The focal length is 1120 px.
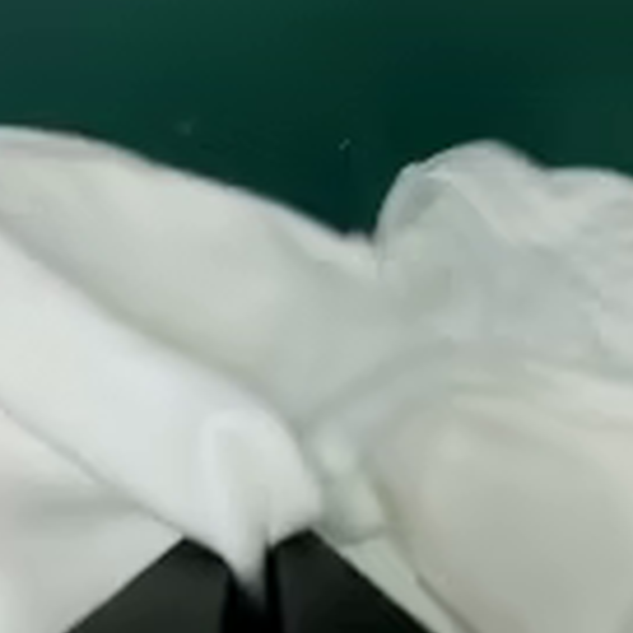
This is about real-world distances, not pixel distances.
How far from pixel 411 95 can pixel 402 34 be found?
0.104ft

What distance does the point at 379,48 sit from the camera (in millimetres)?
547

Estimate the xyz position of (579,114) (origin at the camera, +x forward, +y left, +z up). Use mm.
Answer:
(541, -125, 96)

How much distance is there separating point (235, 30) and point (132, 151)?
8.0 cm

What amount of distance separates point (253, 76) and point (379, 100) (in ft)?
0.201

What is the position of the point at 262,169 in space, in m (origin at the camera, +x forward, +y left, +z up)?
(0.528, 0.025, 0.069)

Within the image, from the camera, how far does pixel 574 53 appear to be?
549 millimetres

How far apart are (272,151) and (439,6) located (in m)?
0.110

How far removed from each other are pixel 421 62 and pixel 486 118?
43mm

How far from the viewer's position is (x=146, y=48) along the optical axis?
1.784 ft

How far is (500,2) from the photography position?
553 millimetres

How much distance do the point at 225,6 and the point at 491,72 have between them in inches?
5.22

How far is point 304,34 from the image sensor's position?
1.795ft

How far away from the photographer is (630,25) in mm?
553

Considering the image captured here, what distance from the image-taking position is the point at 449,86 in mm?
545

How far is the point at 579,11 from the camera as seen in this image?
553mm

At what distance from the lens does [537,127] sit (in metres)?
0.537

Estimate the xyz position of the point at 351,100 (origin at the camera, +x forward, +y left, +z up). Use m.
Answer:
(0.541, -0.017, 0.104)
